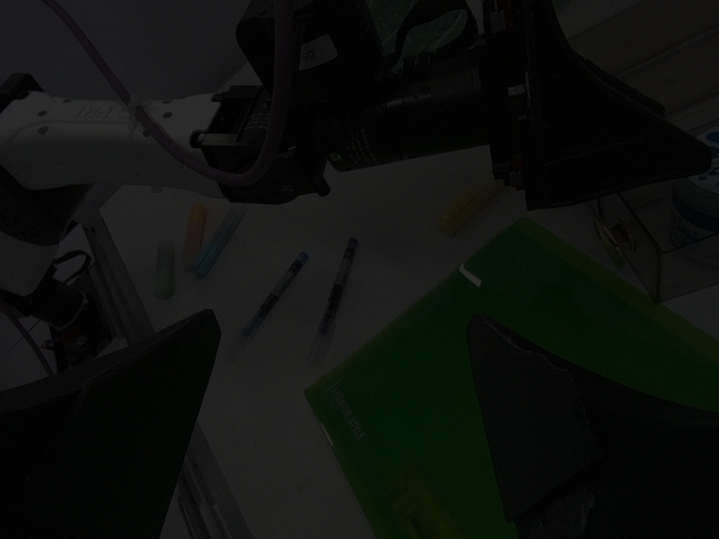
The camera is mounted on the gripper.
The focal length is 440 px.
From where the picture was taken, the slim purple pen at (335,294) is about 43.8 centimetres away.
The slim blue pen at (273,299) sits 48.1 centimetres from the camera.
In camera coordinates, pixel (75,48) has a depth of 78.1 centimetres.
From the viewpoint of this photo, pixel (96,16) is 77.8 centimetres away.
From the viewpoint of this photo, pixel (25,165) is 33.9 centimetres away.
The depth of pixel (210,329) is 14.5 centimetres.
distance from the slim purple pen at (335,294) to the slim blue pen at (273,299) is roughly 8.2 centimetres
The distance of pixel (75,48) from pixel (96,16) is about 6.8 centimetres.
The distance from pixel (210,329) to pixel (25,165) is 30.5 centimetres.
